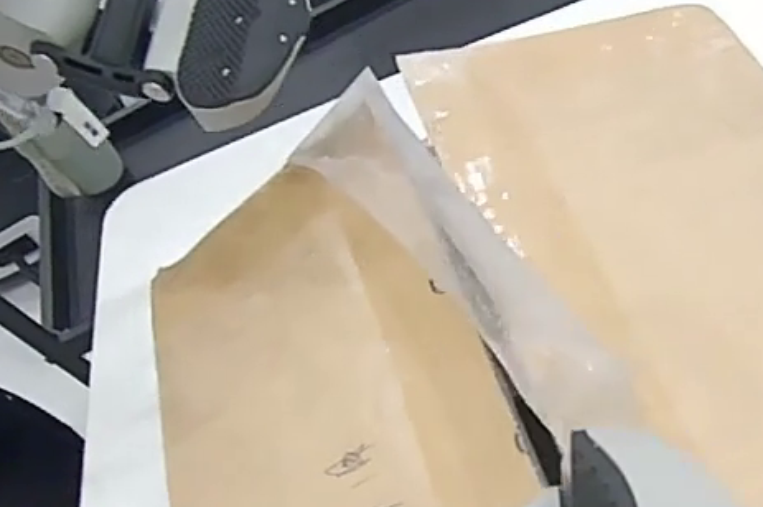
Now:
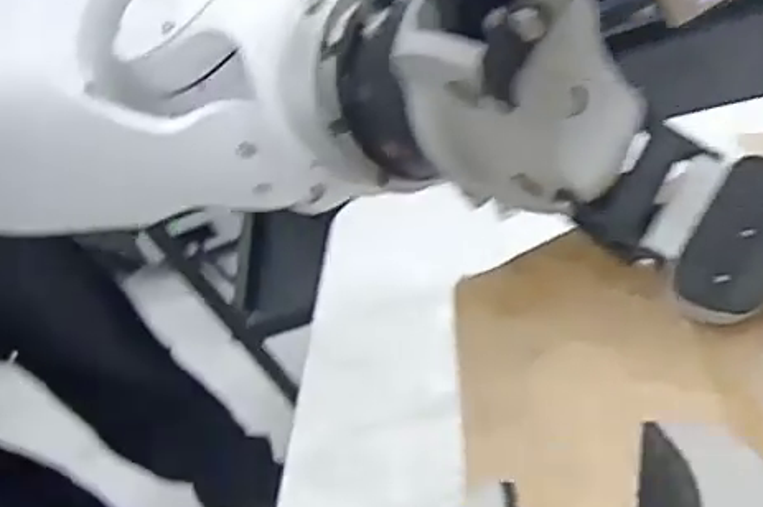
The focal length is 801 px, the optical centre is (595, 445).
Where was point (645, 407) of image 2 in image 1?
[335, 377]
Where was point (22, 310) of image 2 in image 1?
out of view
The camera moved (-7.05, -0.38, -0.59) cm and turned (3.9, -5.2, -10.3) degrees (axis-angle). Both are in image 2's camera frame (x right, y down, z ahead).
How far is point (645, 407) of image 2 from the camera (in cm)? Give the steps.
Match in image 1: (335, 377)
Lens distortion: small
With the camera's turn undone = (335, 377) rotated by (-3.9, 5.2, 10.3) degrees = (425, 395)
Parallax in x = 425 - 645 = -220 px
Pixels from centre = 425 - 595 = -170 px
Depth = (focal length * move right - pixels from centre * move ahead) / parallax = (801 * (-7.05) - (-170) * (-0.59)) / (-220) = (-5647.05 - 100.3) / (-220) = -5747.35 / (-220) = 26.1 cm
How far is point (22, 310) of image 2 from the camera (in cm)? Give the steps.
Match in image 1: out of view, so can't triangulate
Depth ≈ 75.3 cm
